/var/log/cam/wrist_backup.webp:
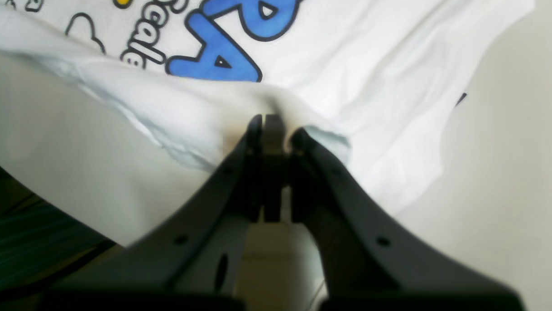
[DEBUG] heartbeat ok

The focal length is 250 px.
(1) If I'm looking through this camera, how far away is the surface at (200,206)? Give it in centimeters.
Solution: 7.0 cm.
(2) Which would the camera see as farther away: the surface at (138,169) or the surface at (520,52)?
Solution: The surface at (138,169).
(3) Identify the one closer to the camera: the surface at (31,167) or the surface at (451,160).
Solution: The surface at (451,160).
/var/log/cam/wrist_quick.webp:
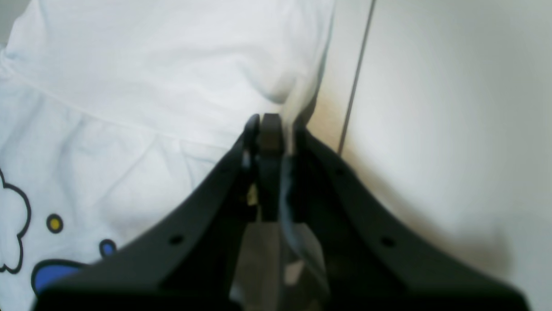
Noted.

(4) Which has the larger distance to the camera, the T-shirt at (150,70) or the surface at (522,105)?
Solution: The T-shirt at (150,70).
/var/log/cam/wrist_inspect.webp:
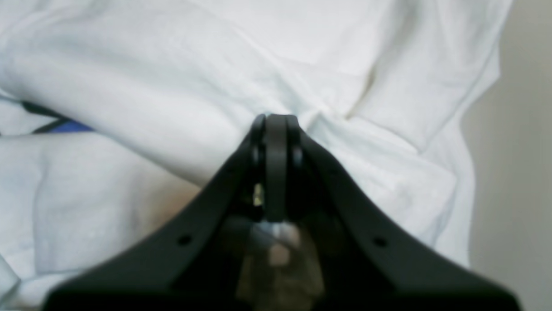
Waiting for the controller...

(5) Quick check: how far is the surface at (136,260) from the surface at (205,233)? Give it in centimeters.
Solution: 1.5 cm.
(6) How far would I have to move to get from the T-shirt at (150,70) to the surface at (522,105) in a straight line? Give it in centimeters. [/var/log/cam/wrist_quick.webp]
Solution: 18.4 cm.
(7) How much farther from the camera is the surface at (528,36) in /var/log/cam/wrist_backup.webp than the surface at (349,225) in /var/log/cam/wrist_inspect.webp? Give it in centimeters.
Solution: 11.0 cm.
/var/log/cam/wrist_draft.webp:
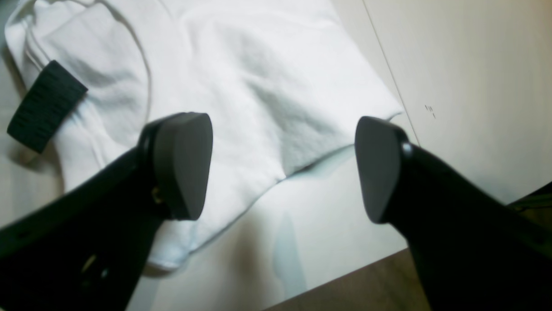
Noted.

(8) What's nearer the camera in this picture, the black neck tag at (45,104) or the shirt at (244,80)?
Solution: The black neck tag.
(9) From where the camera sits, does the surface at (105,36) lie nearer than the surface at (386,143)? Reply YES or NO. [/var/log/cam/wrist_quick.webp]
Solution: NO.
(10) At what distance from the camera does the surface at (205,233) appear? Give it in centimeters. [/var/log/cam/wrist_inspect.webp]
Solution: 6.2 cm.
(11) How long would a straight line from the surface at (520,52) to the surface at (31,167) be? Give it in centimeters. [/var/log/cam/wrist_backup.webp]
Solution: 43.0 cm.
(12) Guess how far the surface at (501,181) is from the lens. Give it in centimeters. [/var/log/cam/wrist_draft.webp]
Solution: 26.9 cm.
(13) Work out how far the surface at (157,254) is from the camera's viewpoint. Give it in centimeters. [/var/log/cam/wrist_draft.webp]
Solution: 15.2 cm.
